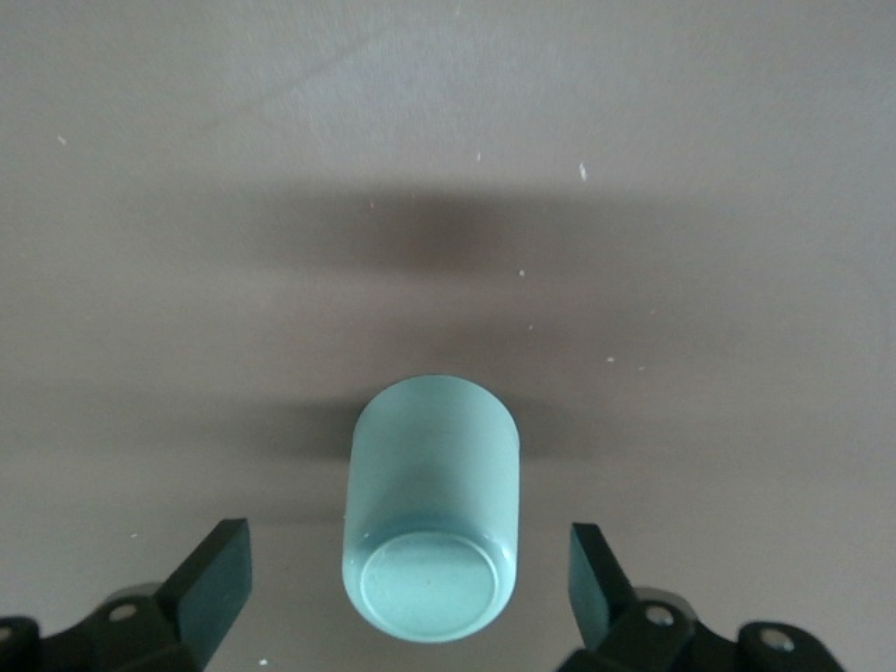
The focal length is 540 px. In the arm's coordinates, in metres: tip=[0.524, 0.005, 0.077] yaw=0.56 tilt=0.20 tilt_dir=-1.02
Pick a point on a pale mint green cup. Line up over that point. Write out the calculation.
Pale mint green cup: at (434, 472)
Spot straight below the gripper: (415, 535)
Error right in the image ≈ 0.006 m
Error up in the image ≈ 0.007 m
Image right, in the arm's axes = (cos(yaw), sin(yaw)) = (cos(0.56), sin(0.56)) = (0.847, 0.531)
Image up, in the arm's axes = (-sin(yaw), cos(yaw)) = (-0.531, 0.847)
Move = error right × image right + error up × image up = 0.006 × (0.847, 0.531) + 0.007 × (-0.531, 0.847) = (0.001, 0.009) m
New position = tip + move = (0.524, 0.005) + (0.001, 0.009) = (0.525, 0.014) m
Length of the move = √(0.001² + 0.009²) = 0.009 m
Lined up before the move (within 0.02 m)? 0.009 < 0.02, so yes
